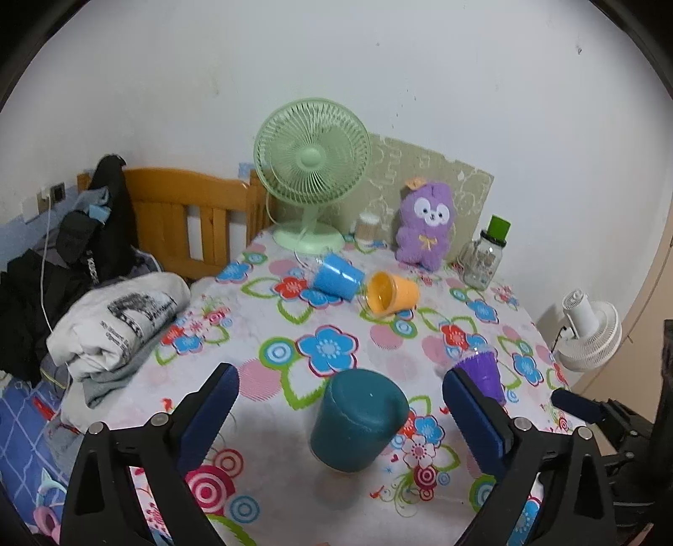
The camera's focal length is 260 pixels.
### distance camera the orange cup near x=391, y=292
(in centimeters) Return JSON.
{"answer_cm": 42.1}

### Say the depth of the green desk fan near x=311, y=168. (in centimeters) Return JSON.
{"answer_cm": 42.0}

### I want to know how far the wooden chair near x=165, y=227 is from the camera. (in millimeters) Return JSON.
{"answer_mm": 707}

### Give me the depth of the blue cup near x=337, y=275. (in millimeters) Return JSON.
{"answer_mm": 419}

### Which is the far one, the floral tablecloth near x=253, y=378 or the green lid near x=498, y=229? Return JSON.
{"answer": "green lid"}

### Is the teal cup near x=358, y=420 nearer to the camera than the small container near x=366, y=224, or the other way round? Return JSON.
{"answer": "teal cup"}

